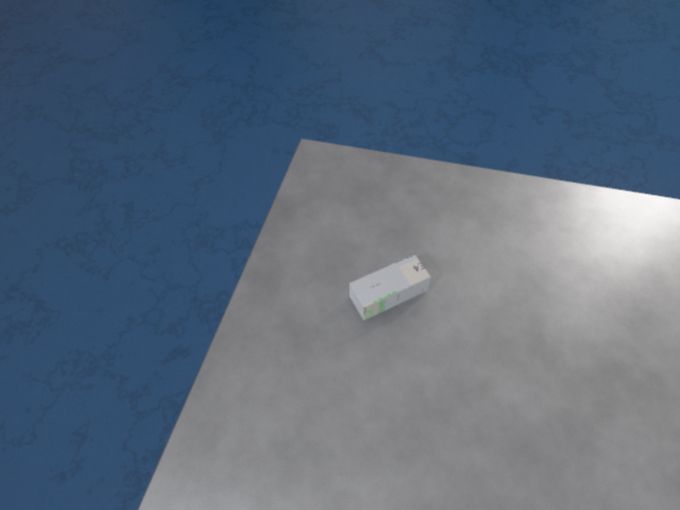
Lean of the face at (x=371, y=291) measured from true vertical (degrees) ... 90
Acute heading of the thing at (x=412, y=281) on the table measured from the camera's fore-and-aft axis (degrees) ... 66
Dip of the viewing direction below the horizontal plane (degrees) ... 56
